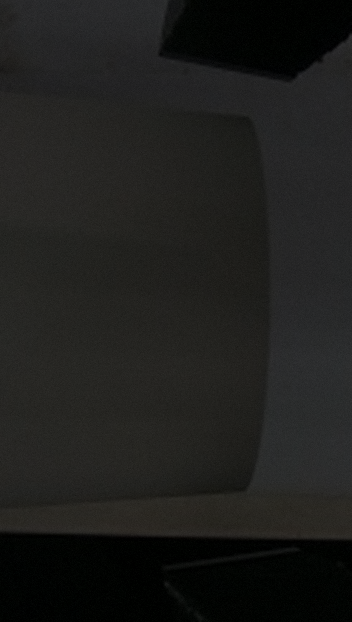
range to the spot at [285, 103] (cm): 21.1
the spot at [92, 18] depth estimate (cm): 22.0
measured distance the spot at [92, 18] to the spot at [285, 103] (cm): 7.1
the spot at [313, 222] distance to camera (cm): 20.6
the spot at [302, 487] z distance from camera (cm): 19.9
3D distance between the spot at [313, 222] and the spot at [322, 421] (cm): 6.6
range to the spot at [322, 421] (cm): 20.0
